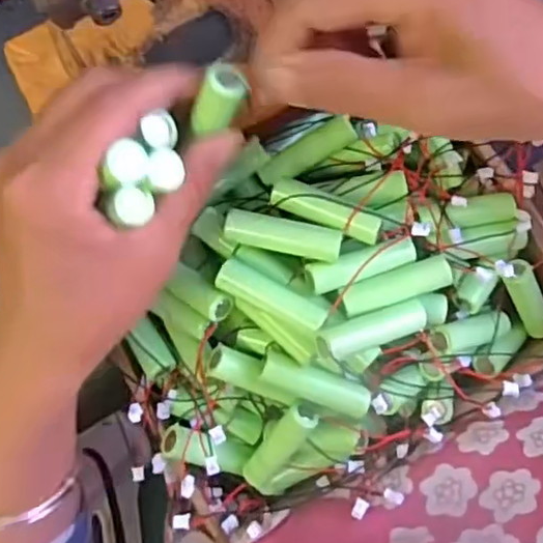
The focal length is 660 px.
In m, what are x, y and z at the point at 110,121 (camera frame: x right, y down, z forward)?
(-0.053, -0.050, 0.218)

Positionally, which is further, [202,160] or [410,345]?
[410,345]

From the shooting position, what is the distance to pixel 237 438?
0.325 m

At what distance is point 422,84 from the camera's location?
0.200 meters

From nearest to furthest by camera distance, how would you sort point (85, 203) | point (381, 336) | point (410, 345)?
point (85, 203), point (381, 336), point (410, 345)

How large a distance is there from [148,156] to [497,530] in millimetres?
188

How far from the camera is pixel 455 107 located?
20.1cm

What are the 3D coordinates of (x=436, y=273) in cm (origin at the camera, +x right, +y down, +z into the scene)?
(7.2, 0.0, 28.1)

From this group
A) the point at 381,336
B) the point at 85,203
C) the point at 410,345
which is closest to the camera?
the point at 85,203

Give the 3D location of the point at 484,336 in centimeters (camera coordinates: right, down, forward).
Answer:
(10.1, 3.0, 30.7)

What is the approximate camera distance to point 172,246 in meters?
0.247

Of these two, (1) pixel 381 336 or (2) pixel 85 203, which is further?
(1) pixel 381 336

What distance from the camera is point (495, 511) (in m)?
0.259

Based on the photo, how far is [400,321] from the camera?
0.277m

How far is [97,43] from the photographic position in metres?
0.289

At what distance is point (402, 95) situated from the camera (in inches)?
7.93

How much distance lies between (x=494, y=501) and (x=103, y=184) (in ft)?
0.625

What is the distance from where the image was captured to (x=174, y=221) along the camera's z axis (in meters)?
0.243

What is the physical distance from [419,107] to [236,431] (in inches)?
7.39

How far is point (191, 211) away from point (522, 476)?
0.166 meters

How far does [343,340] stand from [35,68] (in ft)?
0.586
